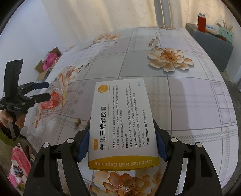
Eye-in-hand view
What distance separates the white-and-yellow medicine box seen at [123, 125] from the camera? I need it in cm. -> 9.4cm
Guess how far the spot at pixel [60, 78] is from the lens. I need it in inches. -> 10.6in
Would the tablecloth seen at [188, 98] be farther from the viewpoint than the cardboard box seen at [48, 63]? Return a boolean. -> false
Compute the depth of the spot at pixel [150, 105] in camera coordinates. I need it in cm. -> 13.6cm
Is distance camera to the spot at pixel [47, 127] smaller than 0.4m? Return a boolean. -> true
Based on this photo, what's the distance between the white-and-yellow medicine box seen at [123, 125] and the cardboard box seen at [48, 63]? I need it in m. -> 1.294m
